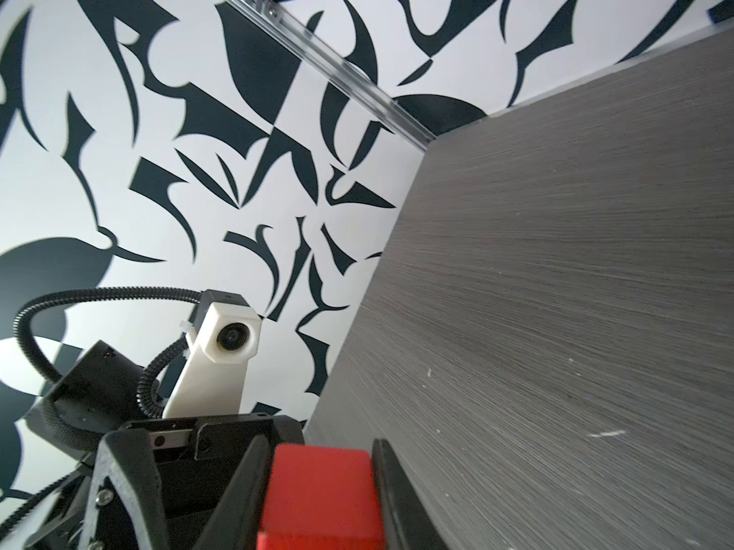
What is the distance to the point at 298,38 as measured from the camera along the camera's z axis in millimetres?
544

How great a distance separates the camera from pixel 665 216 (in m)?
0.28

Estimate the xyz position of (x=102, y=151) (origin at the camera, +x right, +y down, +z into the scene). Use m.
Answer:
(-0.422, -0.184, 0.443)

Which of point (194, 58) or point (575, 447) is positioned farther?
point (194, 58)

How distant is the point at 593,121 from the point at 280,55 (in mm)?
492

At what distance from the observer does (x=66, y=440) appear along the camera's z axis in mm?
197

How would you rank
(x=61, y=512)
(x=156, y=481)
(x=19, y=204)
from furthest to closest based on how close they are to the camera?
(x=19, y=204)
(x=61, y=512)
(x=156, y=481)

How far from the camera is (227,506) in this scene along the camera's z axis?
0.215 ft

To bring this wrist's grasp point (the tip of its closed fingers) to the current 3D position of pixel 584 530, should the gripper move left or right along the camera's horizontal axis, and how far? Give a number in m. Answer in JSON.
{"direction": "right", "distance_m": 0.166}

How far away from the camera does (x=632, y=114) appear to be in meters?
0.34

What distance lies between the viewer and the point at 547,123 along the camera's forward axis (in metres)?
0.42

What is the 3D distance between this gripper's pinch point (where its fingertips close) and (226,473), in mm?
139

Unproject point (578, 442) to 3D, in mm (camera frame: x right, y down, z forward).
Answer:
(163, 123, 263)

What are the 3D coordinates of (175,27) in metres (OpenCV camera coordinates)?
(-0.311, -0.377, 0.466)

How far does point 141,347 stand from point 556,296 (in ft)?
2.07

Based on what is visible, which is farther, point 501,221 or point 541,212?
point 501,221

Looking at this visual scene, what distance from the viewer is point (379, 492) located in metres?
0.08

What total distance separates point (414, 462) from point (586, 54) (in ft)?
1.67

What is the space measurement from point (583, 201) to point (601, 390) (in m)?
0.18

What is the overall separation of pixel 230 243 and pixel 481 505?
0.52 meters

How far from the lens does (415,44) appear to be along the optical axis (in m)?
0.49

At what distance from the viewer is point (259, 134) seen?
551mm

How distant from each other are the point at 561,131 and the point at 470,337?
25.6 cm

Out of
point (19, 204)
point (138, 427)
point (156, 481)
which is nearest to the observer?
point (156, 481)

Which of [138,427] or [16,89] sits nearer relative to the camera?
[138,427]

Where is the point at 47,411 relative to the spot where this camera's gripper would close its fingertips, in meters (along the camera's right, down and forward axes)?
(-0.210, 0.039, 0.095)

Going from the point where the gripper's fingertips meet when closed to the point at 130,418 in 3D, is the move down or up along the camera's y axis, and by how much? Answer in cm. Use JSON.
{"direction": "down", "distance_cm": 5.1}
